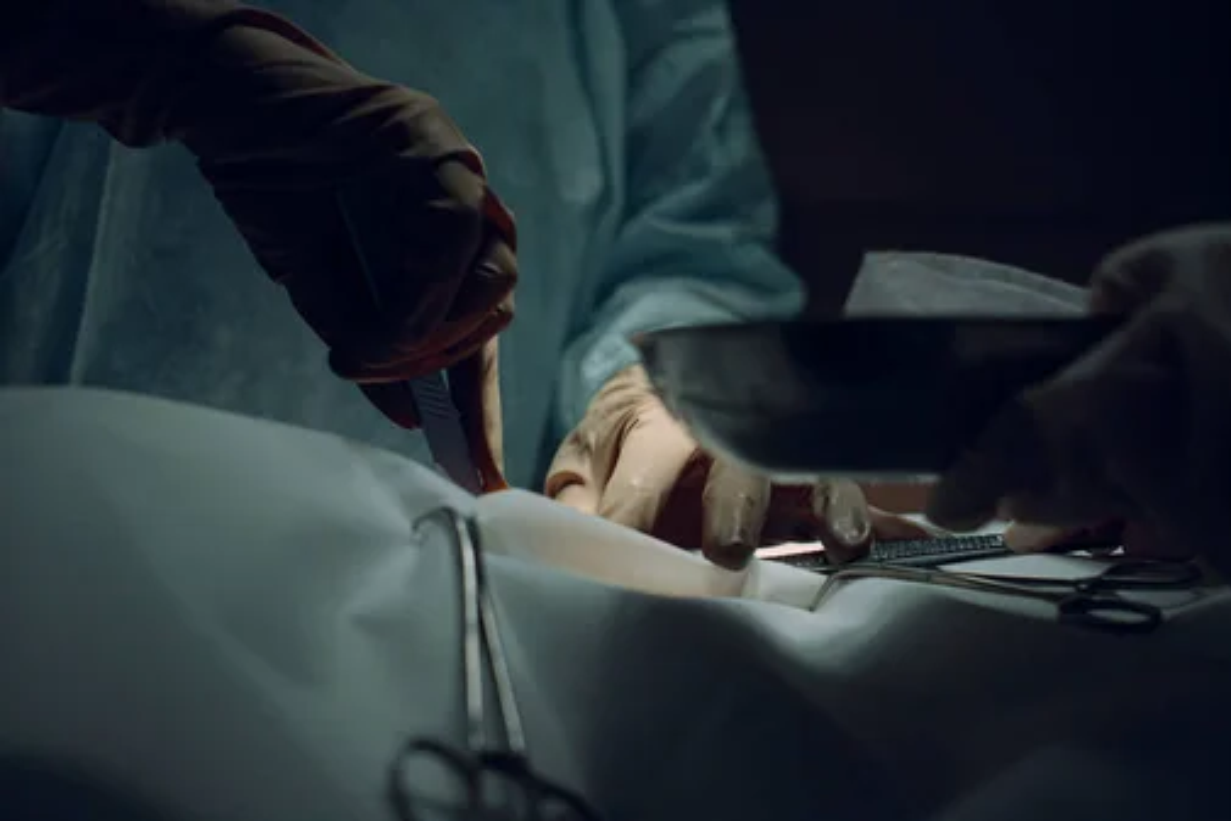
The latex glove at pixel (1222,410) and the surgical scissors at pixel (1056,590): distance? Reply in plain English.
The estimated distance from the surgical scissors at pixel (1056,590) to the latex glove at pixel (1222,410) is 14.4 cm.
